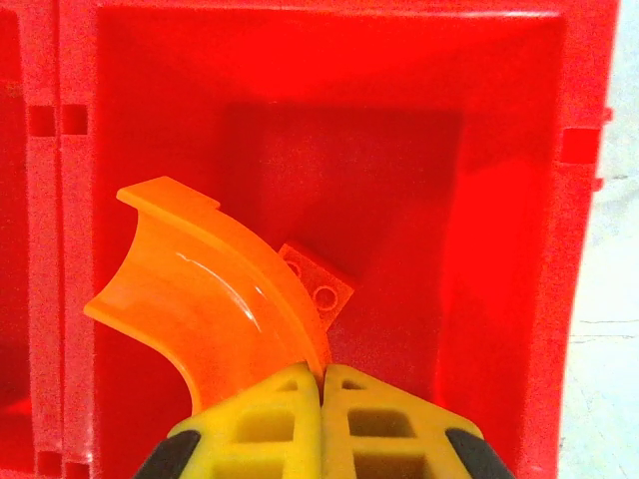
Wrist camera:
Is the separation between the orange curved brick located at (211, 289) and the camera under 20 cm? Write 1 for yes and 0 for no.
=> 1
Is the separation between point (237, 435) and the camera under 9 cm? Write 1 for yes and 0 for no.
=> 1
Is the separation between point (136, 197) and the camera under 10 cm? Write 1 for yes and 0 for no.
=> 1
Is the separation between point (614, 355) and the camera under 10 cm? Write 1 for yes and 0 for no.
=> 0
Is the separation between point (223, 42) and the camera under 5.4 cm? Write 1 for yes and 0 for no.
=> 0
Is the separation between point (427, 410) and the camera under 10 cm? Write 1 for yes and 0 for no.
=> 1
